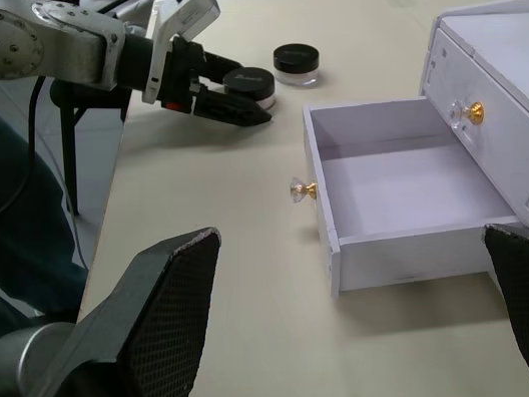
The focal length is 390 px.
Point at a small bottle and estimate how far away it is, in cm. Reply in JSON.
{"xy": [296, 61], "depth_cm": 42.9}
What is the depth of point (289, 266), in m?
0.267
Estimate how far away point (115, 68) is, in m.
0.332
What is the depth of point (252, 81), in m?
0.395
